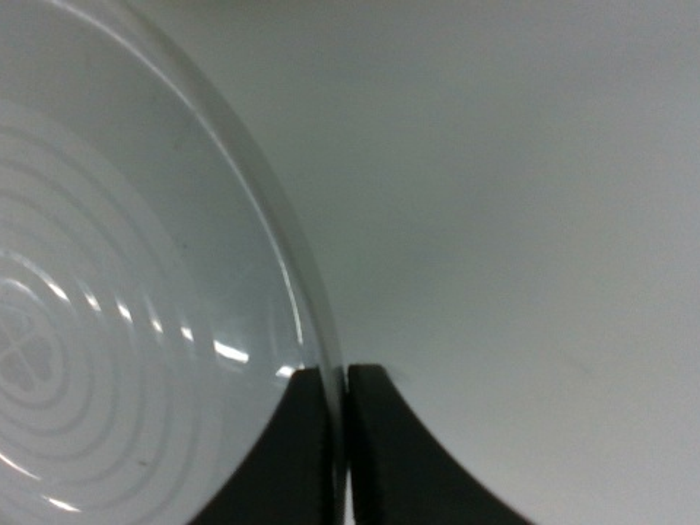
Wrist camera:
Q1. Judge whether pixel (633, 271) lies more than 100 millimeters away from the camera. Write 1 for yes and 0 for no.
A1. 1

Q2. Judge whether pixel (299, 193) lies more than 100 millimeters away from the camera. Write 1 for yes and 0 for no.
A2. 1

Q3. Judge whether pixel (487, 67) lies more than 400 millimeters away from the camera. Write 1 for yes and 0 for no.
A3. 0

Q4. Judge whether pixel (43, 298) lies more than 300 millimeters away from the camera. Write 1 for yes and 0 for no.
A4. 0

